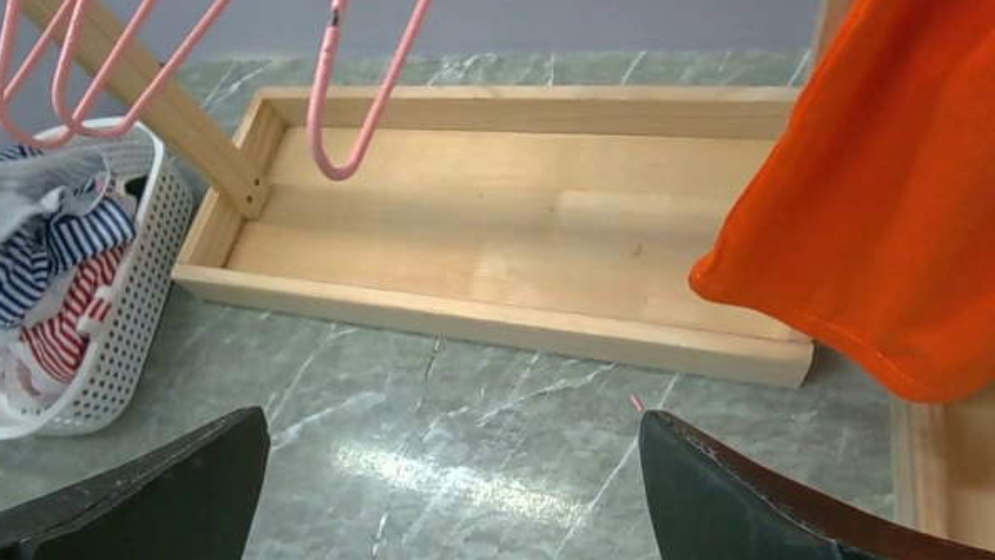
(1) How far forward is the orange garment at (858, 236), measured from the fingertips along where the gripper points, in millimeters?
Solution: 139 millimeters
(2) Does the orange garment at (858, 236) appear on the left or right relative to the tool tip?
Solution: right
